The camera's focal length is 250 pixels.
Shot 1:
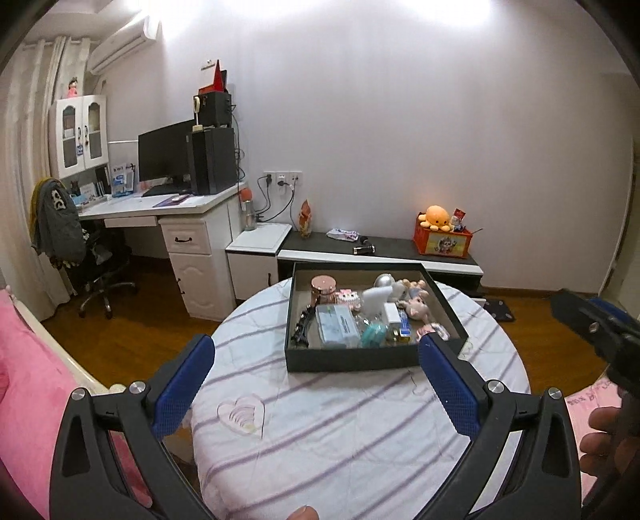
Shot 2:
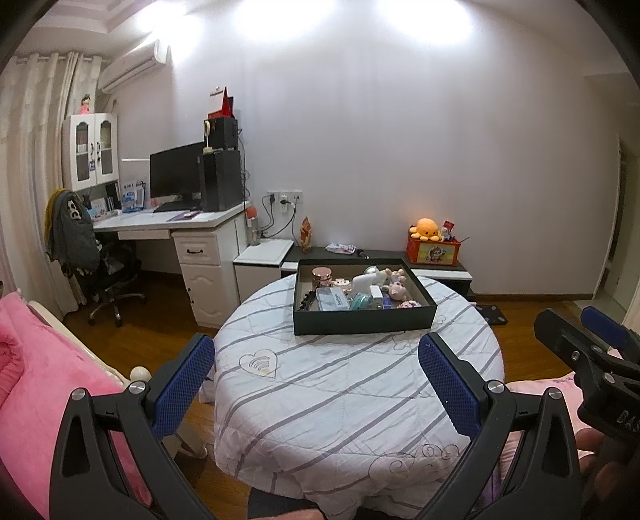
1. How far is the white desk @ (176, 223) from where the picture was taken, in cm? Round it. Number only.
122
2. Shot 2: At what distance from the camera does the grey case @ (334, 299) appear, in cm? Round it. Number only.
50
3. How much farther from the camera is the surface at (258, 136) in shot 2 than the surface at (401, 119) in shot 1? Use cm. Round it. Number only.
29
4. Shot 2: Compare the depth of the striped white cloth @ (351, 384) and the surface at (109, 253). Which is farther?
surface at (109, 253)
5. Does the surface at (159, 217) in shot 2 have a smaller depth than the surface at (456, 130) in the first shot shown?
No
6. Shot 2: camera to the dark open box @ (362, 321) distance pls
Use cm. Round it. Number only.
44
